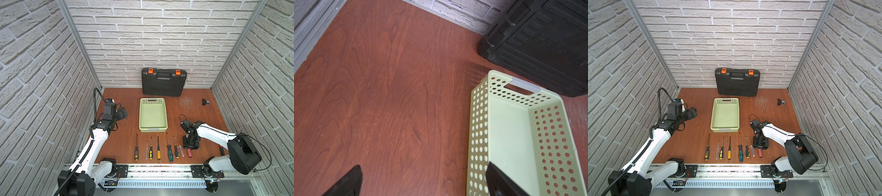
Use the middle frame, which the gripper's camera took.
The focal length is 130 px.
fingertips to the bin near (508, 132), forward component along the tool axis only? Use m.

0.197 m

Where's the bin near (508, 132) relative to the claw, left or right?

Right

